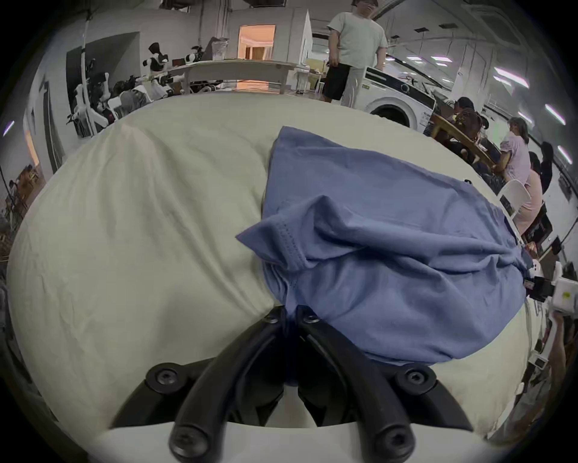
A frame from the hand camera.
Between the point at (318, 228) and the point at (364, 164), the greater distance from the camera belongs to the point at (364, 164).
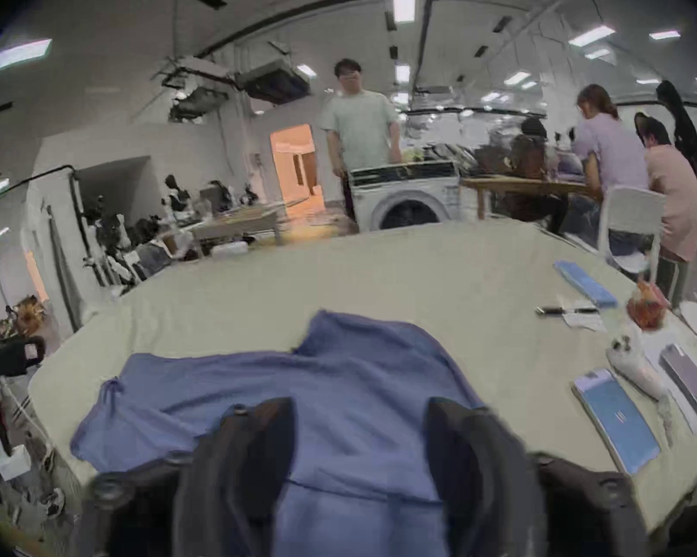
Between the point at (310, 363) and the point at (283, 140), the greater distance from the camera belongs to the point at (283, 140).
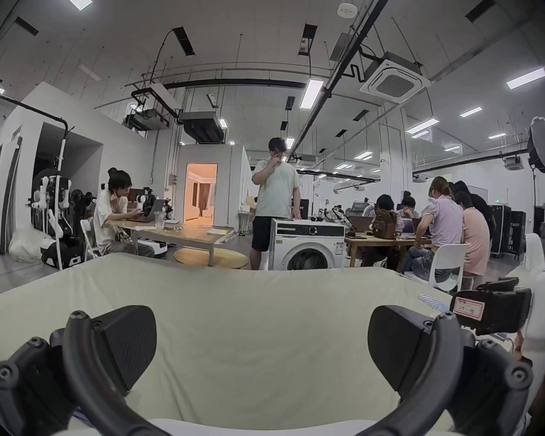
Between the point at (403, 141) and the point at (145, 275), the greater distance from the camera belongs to the point at (403, 141).
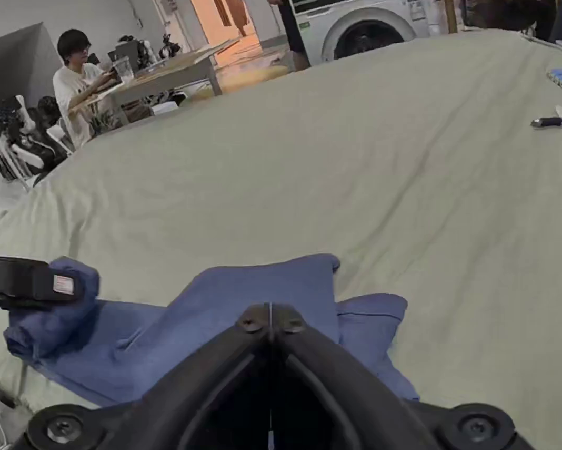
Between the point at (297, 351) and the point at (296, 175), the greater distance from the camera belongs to the point at (296, 175).
